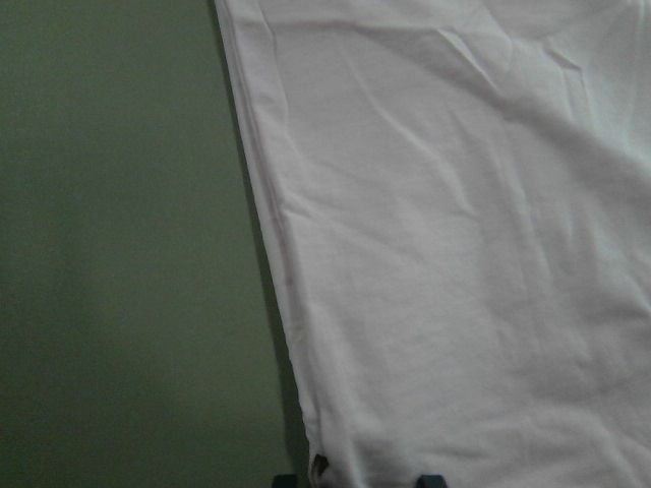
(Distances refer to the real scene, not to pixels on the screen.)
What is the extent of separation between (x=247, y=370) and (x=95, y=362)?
0.174 ft

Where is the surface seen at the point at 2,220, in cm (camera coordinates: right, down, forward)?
(-12.0, -1.0, 17.4)

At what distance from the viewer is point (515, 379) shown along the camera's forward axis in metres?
0.17

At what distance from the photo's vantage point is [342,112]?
188 millimetres

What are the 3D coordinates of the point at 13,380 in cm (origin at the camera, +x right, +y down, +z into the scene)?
(-10.8, 4.6, 16.2)

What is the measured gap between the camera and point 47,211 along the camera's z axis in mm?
176

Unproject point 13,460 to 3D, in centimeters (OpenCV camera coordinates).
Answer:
(-10.4, 7.1, 15.7)

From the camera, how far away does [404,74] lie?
193 mm

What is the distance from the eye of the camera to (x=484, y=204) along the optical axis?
18.2 cm

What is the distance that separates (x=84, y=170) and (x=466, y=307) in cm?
15.2

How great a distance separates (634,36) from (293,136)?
15.4 cm

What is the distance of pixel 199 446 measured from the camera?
0.16 m

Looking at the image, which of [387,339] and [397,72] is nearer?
[387,339]

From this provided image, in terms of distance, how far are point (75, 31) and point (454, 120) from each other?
0.520ft

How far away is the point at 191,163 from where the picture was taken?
182 mm

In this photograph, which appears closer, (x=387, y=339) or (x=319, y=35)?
(x=387, y=339)

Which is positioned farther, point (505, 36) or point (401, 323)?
point (505, 36)

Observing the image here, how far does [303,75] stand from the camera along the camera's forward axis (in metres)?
0.19

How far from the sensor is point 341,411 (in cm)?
15.8

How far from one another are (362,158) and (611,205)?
0.10 meters

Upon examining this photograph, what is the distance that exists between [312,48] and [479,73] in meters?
0.07
